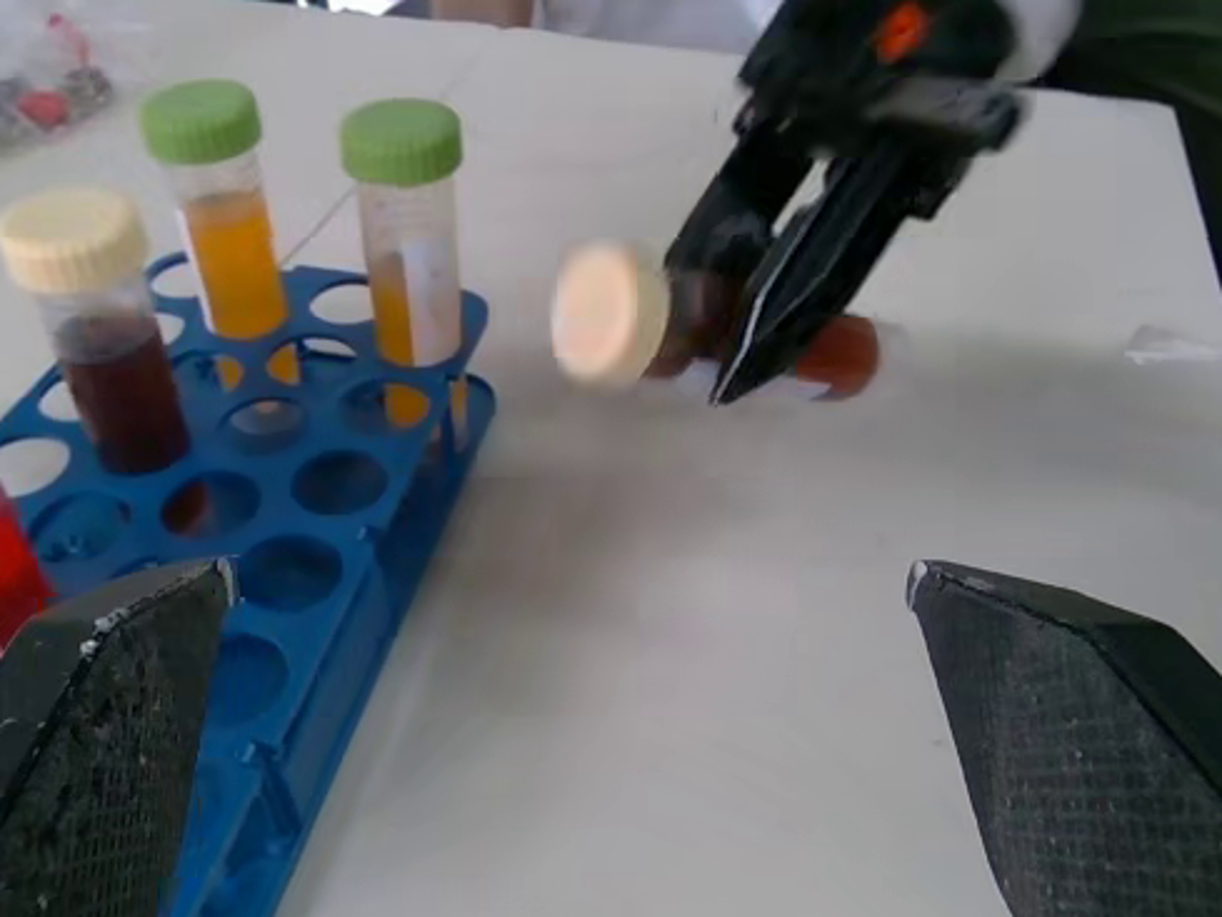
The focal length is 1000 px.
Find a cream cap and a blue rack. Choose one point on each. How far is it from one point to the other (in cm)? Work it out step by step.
Cream cap: at (68, 241), depth: about 23.7 cm
Blue rack: at (331, 493), depth: about 28.9 cm
Offset across the image: about 8.1 cm
Depth offset = 28.9 - 23.7 = 5.2 cm
Distance = sqrt(offset across the image^2 + depth offset^2) = sqrt(8.1^2 + 5.2^2) = 9.6 cm
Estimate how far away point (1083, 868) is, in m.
0.073
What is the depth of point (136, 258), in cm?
24.9
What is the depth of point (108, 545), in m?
0.271
